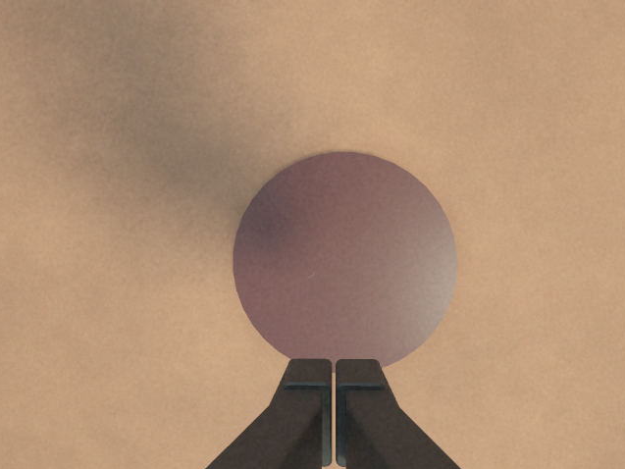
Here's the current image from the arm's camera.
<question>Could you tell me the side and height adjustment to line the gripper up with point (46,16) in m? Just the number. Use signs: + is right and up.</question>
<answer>-0.13, 0.13</answer>
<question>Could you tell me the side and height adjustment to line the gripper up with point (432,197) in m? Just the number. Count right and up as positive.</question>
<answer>0.04, 0.04</answer>
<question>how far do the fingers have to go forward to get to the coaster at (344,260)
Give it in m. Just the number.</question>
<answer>0.11</answer>
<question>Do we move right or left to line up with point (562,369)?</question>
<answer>right</answer>
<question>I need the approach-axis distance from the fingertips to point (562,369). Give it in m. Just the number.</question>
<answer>0.11</answer>
